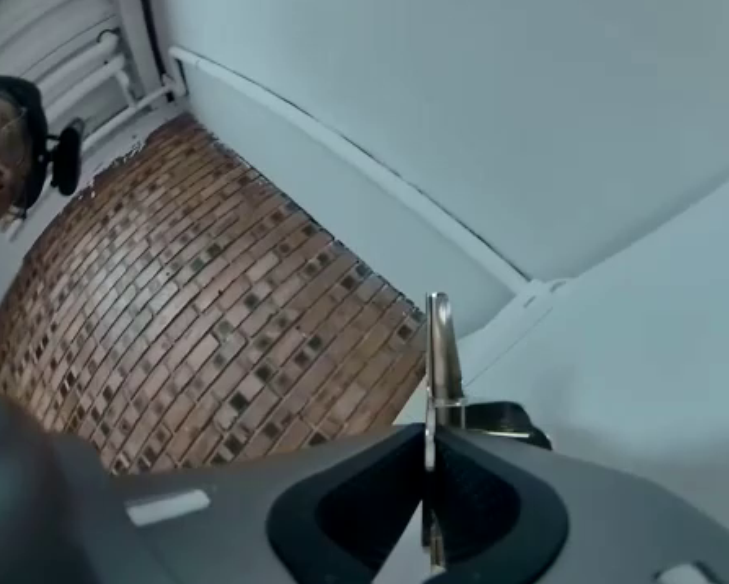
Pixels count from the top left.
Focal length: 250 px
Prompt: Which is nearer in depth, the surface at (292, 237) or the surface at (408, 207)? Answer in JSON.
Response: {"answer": "surface at (408, 207)"}

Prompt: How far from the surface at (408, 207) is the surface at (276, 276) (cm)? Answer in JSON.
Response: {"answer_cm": 49.6}

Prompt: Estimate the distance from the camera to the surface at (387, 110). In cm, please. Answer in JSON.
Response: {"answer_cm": 36.2}

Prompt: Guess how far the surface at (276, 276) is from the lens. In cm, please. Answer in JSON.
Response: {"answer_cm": 79.9}

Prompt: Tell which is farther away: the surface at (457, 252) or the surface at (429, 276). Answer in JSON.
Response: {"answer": "surface at (429, 276)"}

